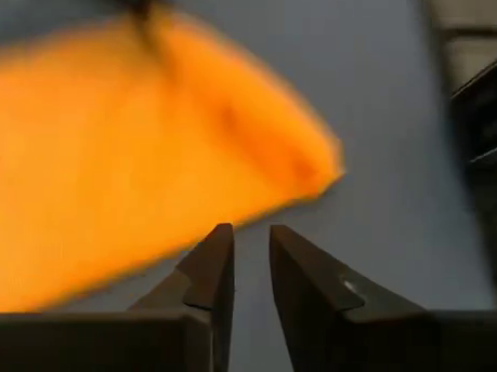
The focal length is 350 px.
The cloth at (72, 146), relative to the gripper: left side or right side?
left
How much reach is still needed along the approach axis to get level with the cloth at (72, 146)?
78 millimetres
